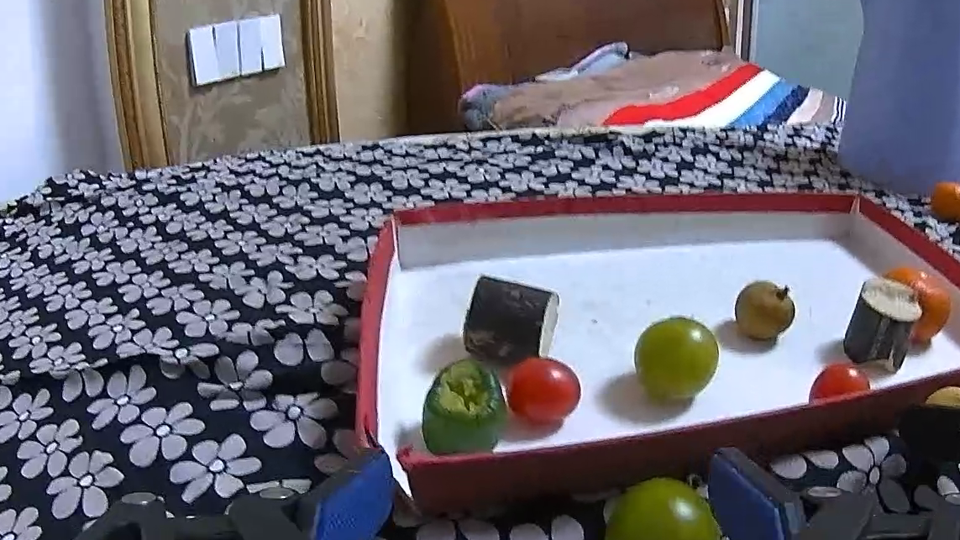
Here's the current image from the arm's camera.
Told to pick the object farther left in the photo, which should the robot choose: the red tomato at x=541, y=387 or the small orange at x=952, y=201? the red tomato
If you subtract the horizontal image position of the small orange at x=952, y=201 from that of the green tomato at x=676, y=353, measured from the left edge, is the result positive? no
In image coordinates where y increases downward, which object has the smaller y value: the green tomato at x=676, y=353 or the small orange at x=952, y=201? the small orange
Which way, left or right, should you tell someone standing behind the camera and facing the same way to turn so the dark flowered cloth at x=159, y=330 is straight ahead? left
